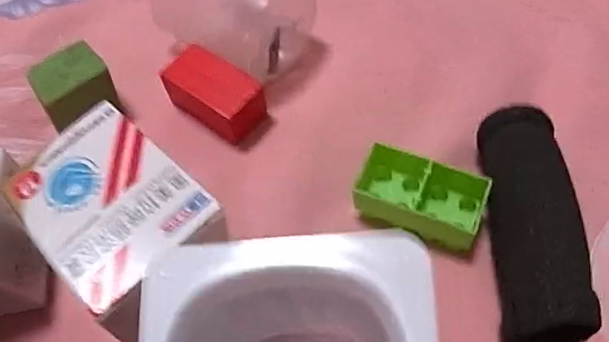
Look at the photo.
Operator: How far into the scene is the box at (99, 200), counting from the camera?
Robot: approximately 117 mm
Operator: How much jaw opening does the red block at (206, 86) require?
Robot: approximately 25 mm
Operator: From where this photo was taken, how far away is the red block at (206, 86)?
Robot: approximately 169 mm
